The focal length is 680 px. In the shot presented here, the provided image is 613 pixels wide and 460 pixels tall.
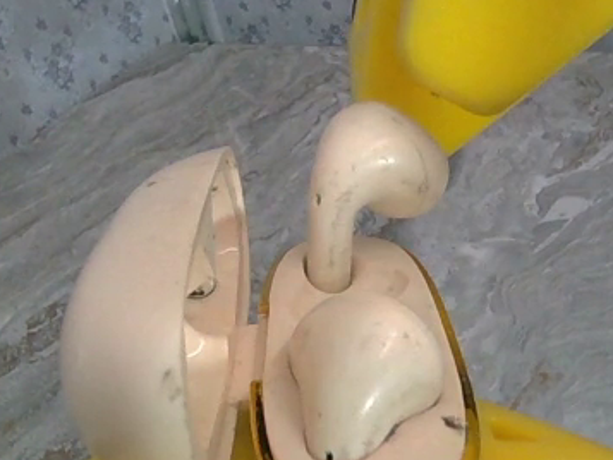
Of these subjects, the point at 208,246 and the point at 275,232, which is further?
the point at 275,232

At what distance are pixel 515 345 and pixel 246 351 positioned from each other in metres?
0.293

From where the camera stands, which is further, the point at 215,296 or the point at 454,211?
the point at 454,211

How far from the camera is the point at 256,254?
44.3 centimetres

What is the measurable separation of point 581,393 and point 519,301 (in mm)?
66

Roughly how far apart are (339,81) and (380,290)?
0.564 m

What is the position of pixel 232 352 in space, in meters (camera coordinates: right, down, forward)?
(-0.008, 0.013, 0.072)

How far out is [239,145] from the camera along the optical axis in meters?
0.564

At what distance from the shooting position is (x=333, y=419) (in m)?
0.061

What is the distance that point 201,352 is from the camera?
66mm

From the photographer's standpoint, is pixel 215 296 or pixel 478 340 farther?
pixel 478 340

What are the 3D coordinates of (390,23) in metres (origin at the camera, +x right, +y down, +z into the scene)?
(0.013, -0.032, 0.101)

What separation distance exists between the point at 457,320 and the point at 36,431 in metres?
0.229

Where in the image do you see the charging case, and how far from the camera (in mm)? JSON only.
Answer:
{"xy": [304, 457], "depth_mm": 62}

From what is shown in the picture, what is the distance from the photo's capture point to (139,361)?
59 millimetres

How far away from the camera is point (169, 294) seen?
2.44 inches

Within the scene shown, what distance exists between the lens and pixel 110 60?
2.518 ft

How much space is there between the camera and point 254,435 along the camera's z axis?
66 millimetres
